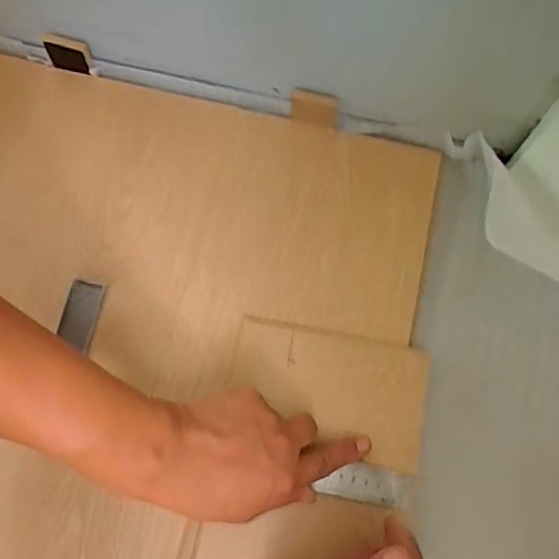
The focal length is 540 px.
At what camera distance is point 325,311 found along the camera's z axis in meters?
0.473

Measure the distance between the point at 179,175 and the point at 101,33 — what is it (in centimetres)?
14.0

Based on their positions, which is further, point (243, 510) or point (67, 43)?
point (67, 43)

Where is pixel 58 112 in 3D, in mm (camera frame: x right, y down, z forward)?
(-241, -182, 590)

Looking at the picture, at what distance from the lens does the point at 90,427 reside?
310 mm

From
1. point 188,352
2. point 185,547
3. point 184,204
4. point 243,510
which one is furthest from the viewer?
point 184,204

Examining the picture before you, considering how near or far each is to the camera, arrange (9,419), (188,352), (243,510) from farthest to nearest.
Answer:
(188,352), (243,510), (9,419)

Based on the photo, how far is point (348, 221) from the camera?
0.495 meters

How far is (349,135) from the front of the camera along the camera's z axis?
51.4cm

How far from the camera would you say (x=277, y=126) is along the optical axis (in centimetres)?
50.8

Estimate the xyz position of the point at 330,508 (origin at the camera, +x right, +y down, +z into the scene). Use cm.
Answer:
(3.9, 17.5, 41.5)

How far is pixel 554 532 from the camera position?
0.427 m

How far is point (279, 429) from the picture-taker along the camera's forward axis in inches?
14.76

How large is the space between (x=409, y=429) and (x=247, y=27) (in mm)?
349

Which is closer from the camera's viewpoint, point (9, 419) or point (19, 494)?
point (9, 419)

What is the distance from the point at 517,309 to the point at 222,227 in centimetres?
26.9

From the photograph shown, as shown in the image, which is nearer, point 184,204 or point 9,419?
point 9,419

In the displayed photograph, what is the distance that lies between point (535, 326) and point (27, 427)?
396 millimetres

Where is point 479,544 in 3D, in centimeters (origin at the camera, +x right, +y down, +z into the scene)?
(16.0, 21.2, 43.3)

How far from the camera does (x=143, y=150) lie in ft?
1.684

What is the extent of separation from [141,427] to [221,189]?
0.807ft

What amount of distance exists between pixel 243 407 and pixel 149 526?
0.129m

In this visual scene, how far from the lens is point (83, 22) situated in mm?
467
